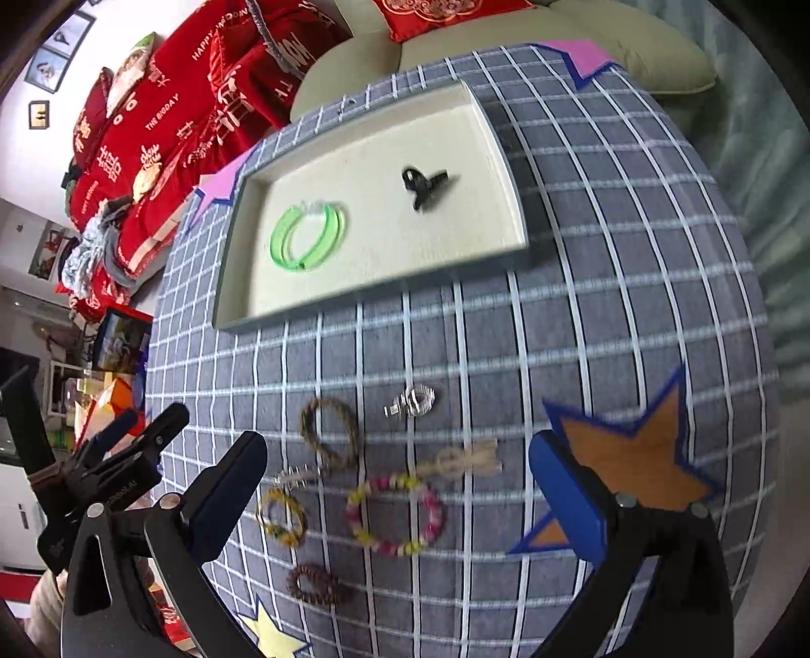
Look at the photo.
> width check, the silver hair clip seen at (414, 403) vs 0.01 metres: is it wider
yep
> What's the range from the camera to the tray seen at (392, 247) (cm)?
23.6 centimetres
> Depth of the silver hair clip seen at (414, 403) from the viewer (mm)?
205 millimetres
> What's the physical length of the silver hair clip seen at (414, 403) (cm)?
3.1 centimetres
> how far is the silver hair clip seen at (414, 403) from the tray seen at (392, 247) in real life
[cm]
12.0 centimetres
